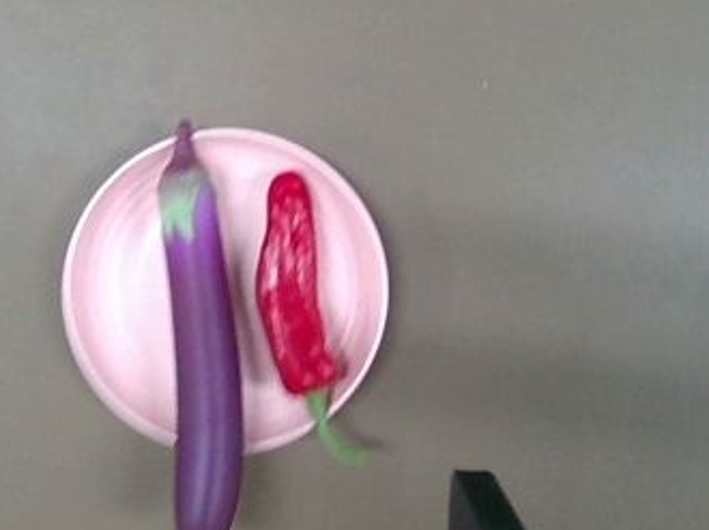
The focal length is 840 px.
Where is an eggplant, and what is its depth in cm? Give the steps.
Location: (203, 348)
Edges: (173, 342), (235, 339)
Span in the image = sqrt((235 - 173)^2 + (342 - 339)^2) = 62 px
Physical span ≈ 3.6 cm
Distance from the camera = focal length * physical span / span in the image = 840 * 3.6 / 62 = 48.8 cm
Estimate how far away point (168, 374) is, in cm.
53.1
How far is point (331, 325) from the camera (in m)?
0.523
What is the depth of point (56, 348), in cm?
54.1
